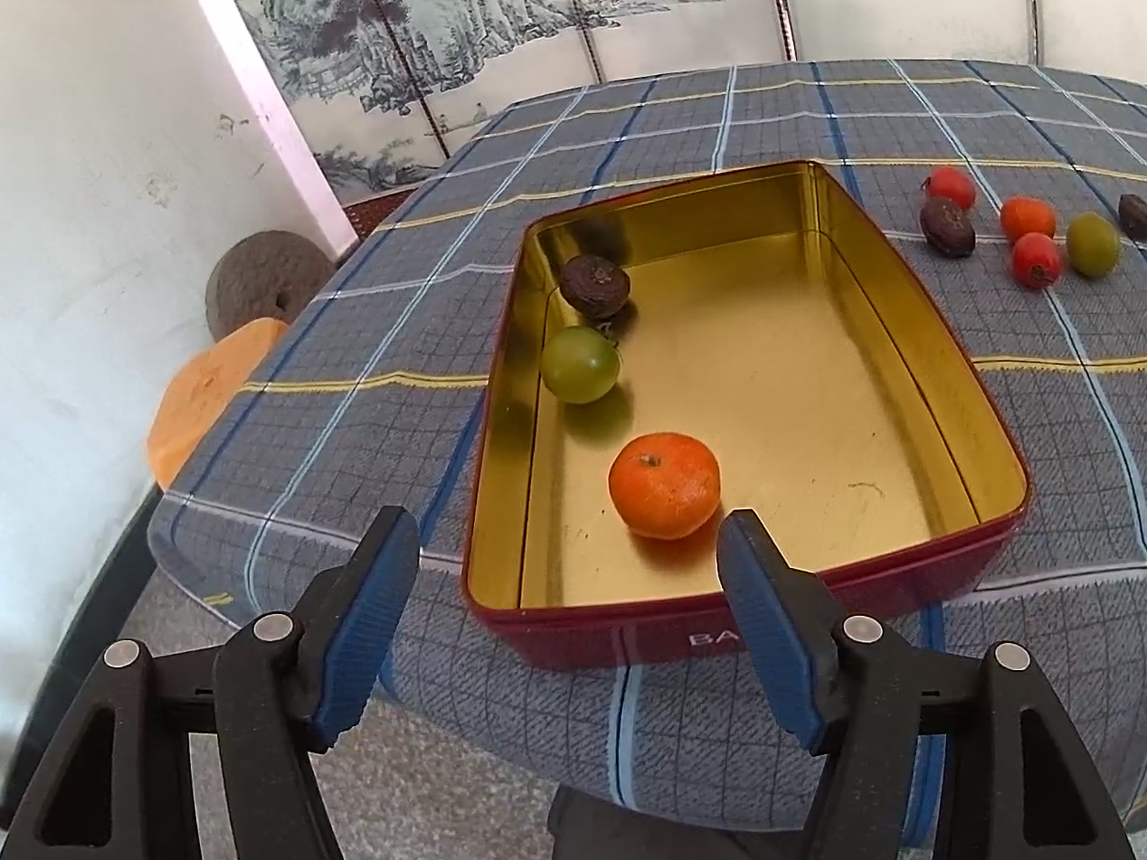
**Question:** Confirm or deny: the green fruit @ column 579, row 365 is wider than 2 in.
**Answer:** Nope

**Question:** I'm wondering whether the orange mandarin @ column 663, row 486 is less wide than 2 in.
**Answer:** Yep

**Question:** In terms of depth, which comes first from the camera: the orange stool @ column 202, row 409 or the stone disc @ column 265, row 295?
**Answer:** The orange stool

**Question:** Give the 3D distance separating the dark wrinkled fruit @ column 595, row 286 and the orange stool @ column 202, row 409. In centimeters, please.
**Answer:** 74.3 cm

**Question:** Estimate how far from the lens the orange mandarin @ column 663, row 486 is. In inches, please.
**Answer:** 7.3 in

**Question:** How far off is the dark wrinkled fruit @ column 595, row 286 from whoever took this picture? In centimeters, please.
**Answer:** 29.5 cm

